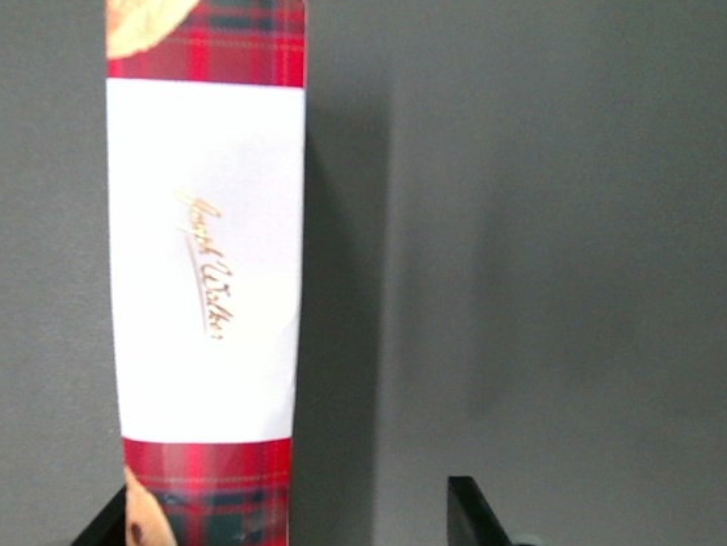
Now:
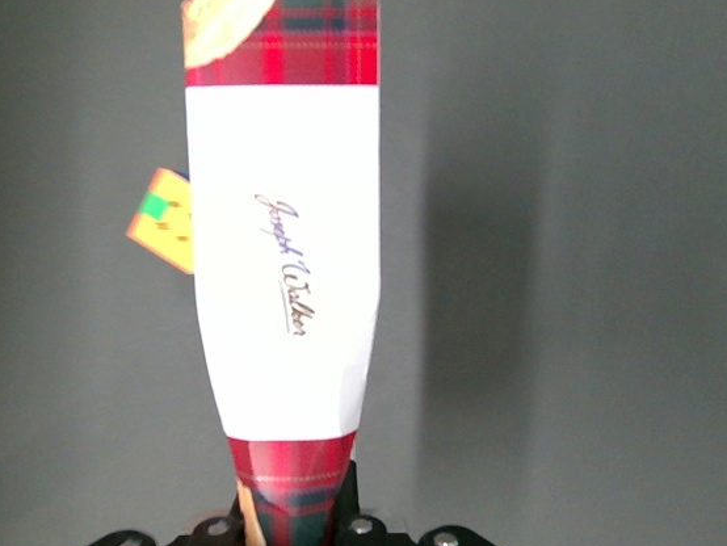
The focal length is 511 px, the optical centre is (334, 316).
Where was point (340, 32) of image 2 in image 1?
moved
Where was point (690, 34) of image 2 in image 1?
out of view
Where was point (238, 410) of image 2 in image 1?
moved
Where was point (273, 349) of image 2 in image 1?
moved
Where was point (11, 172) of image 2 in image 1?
out of view
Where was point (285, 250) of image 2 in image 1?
moved
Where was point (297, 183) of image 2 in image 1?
moved
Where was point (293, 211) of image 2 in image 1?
moved
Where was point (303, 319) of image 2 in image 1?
moved
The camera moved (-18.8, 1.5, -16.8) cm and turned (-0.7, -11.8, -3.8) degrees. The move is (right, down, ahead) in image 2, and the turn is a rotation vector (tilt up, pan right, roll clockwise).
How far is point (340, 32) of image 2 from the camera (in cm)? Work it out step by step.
In image 1: it moved, so can't triangulate
Estimated depth ≈ 10.6 cm
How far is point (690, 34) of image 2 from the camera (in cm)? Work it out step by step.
In image 1: out of view, so can't triangulate
Estimated depth ≈ 32.7 cm
